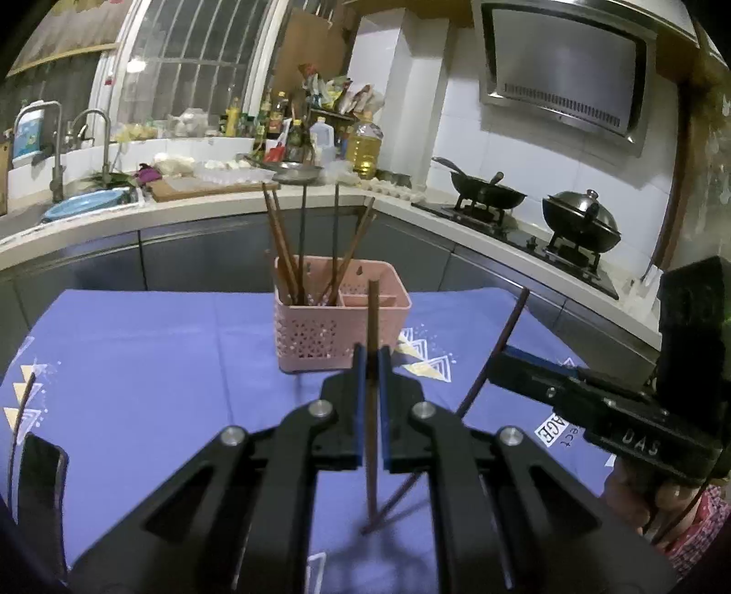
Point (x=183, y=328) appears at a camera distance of 0.345m.
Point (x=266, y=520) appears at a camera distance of 0.041m.
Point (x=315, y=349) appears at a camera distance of 0.325m.
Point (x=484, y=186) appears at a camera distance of 0.839m.
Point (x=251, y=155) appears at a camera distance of 1.032m.
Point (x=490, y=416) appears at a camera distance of 0.335m.
